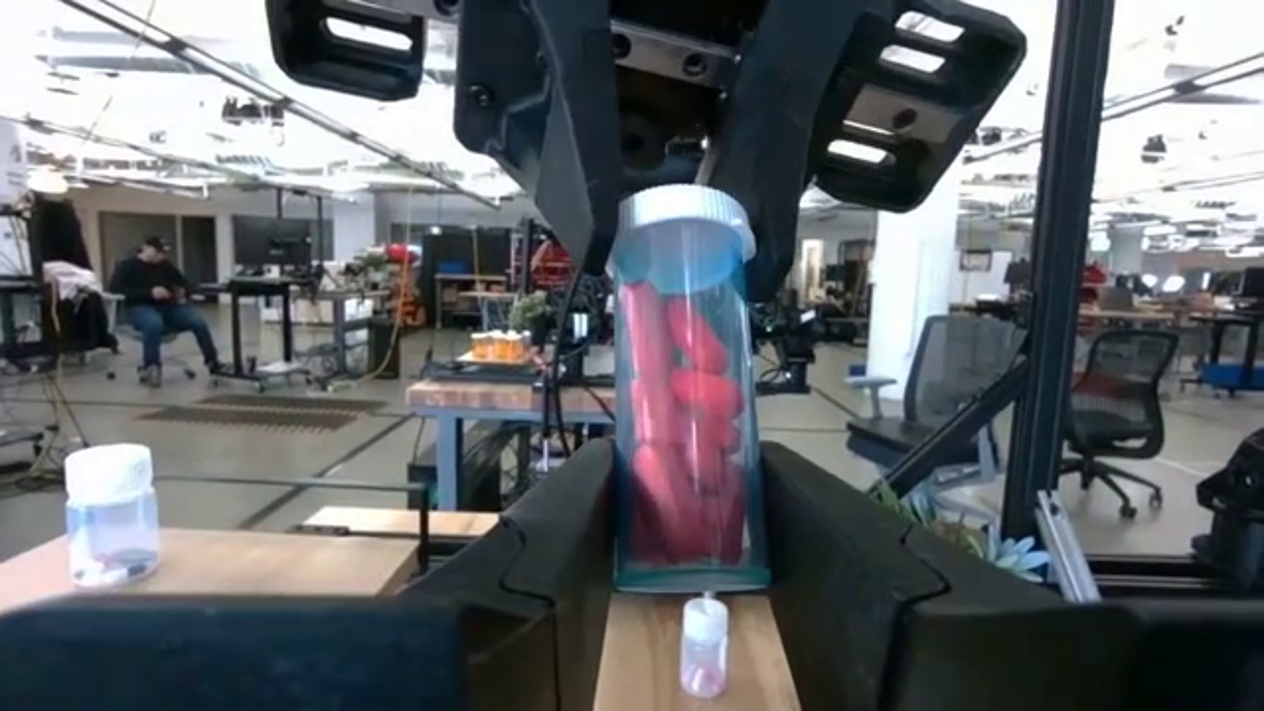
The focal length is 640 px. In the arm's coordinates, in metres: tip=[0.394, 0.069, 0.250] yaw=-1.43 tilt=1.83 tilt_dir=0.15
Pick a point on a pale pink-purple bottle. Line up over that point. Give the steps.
Pale pink-purple bottle: at (704, 656)
Where the gripper would land: (695, 472)
Gap right in the image ≈ 0.043 m
Gap up in the image ≈ 0.334 m (measured parallel to the ground, though from here the point appears below the landing spot)
Image right, in the arm's axes = (cos(yaw), sin(yaw)) = (cos(-1.43), sin(-1.43)) = (0.140, -0.990)
Image up, in the arm's axes = (-sin(yaw), cos(yaw)) = (0.990, 0.140)
Move = gap right × image right + gap up × image up = 0.043 × (0.140, -0.990) + 0.334 × (0.990, 0.140) = (0.337, 0.004) m
Target = tip + move = (0.394, 0.069) + (0.337, 0.004) = (0.731, 0.073) m
Length of the move = √(0.337² + 0.004²) = 0.337 m
Already lined up (within 0.02 m)? 0.337 ≥ 0.02, so no
